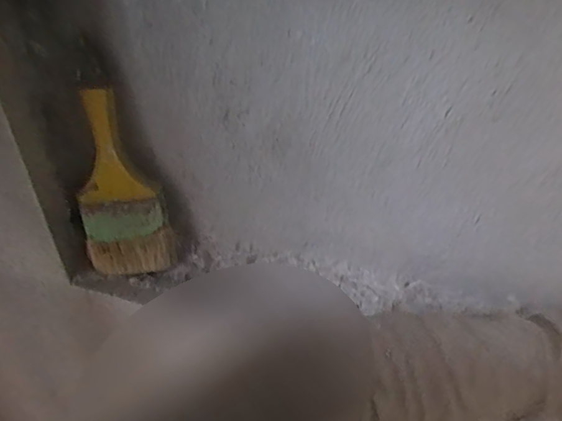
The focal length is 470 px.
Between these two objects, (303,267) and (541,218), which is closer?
(541,218)

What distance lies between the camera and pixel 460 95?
30.7 centimetres

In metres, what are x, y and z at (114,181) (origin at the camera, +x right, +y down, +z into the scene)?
(-0.150, -0.027, 0.425)

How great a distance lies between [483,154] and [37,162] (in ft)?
1.365

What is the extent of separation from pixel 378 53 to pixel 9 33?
10.81 inches

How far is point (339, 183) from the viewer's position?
15.24 inches

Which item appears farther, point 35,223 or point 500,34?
point 35,223

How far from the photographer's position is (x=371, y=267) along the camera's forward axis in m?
0.427

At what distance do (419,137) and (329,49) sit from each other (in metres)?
0.089

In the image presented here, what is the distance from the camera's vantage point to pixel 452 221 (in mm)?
369

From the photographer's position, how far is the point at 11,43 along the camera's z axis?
37.6 centimetres

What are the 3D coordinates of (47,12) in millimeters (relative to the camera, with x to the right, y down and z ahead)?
(-168, -142, 338)

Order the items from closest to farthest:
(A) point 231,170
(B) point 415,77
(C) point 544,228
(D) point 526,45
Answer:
(D) point 526,45, (B) point 415,77, (C) point 544,228, (A) point 231,170

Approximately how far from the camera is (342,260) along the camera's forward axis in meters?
0.434

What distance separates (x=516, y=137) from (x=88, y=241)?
0.373 m

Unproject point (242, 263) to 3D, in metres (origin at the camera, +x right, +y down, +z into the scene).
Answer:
(-0.039, 0.053, 0.469)

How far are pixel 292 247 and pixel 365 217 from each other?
0.268ft

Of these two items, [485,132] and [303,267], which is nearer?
[485,132]

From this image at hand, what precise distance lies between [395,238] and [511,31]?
0.183m

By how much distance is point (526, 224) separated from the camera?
0.347 meters

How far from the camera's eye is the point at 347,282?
442 millimetres

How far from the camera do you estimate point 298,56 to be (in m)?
0.333

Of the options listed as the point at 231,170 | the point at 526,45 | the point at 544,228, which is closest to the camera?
the point at 526,45
